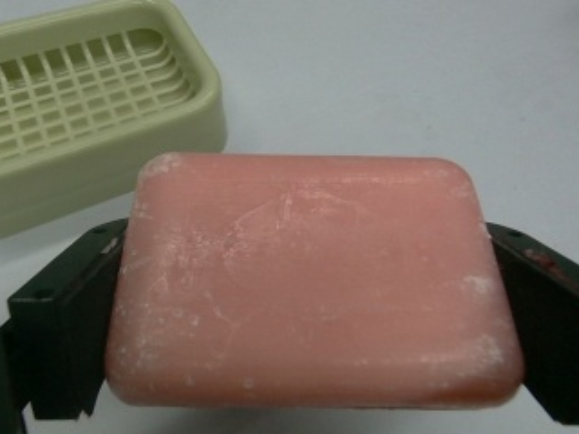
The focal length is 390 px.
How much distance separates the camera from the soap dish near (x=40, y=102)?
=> 6.9 inches.
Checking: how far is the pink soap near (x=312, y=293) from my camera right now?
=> 2.7 inches.
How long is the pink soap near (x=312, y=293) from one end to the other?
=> 2.8 inches.
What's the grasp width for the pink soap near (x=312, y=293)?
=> 1.9 inches.
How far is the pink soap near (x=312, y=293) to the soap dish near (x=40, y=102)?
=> 6.5 inches.
